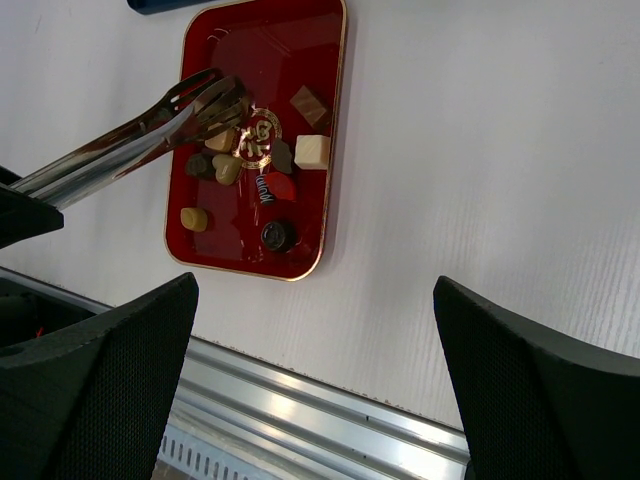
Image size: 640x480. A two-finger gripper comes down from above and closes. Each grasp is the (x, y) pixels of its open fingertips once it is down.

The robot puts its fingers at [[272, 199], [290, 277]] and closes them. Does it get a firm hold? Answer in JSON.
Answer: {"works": false, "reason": "blocked"}

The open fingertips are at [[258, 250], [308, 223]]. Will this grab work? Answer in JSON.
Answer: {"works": true}

